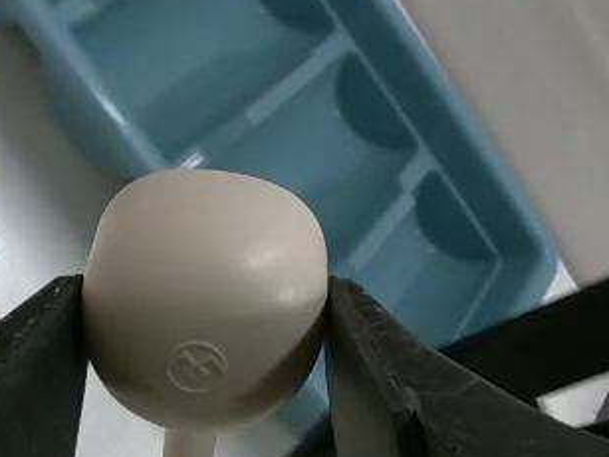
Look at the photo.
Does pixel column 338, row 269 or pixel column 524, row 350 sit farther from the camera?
Pixel column 338, row 269.
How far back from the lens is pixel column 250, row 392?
13 cm.
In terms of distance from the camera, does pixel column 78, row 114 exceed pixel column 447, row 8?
Nope.
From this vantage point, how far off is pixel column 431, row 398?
9 cm.
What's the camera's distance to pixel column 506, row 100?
80 cm.
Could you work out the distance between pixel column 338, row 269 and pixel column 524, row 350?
33 cm.
